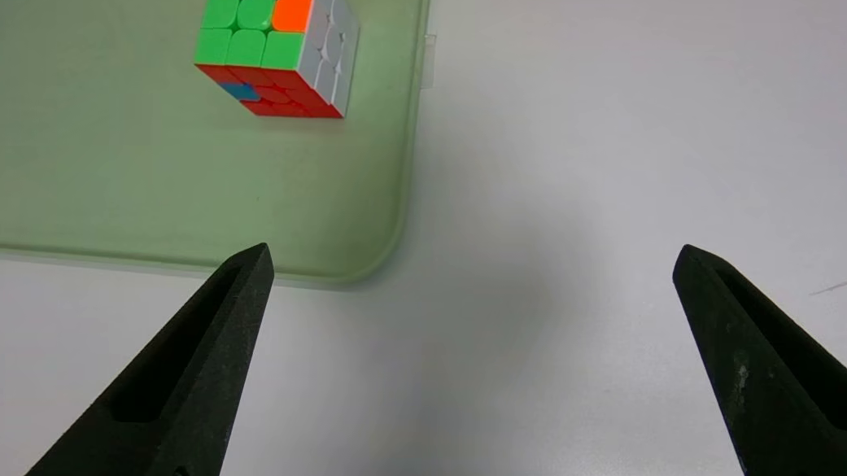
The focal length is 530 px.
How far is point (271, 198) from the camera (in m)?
0.291
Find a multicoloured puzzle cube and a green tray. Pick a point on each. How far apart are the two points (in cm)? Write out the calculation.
Multicoloured puzzle cube: at (278, 39), depth ≈ 23.7 cm
Green tray: at (83, 153), depth ≈ 32.3 cm
Gap across the image ≈ 14.8 cm
Depth gap = 32.3 − 23.7 = 8.6 cm
Straight-line distance = √(gap across the image² + depth gap²) = √(14.8² + 8.6²) = 17.1 cm
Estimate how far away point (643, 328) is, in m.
0.243
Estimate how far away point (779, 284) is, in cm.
23.3
